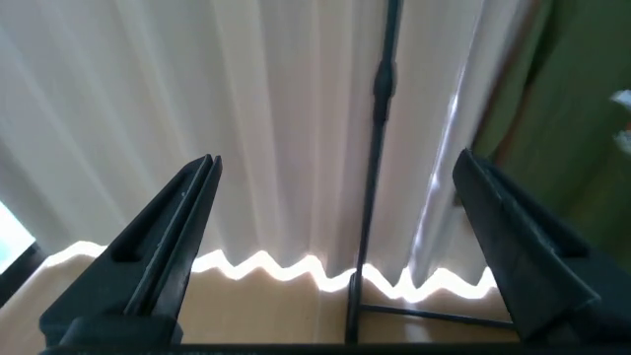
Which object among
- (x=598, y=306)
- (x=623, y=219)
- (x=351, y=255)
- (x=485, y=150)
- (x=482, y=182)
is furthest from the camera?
(x=351, y=255)

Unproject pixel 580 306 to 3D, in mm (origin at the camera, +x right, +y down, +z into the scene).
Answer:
(74, 36, 87)

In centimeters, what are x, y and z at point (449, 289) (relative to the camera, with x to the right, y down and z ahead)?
(47.5, 38.9, 109.9)

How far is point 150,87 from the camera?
746 millimetres

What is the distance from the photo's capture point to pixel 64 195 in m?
1.077

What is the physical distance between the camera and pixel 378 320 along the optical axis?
1.048 metres

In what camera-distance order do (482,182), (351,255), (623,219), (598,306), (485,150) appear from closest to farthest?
(598,306) < (482,182) < (623,219) < (485,150) < (351,255)

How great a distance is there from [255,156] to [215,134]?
0.117 meters

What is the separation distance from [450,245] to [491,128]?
1.475 feet

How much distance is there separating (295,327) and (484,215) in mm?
1077

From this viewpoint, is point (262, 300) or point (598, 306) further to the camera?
point (262, 300)

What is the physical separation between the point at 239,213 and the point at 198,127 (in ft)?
1.118

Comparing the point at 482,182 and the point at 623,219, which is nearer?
the point at 482,182

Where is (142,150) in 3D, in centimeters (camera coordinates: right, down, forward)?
(-46.7, -7.3, 88.4)

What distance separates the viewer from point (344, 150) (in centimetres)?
78.7

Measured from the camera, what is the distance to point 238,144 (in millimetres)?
851

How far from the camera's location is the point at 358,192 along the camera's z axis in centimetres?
88.5

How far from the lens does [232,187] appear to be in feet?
3.140

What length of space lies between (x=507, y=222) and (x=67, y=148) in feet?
3.661

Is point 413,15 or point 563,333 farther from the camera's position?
point 413,15

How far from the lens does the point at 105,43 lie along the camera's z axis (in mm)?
690

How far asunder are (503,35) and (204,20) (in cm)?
55.6

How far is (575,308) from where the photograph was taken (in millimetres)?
89
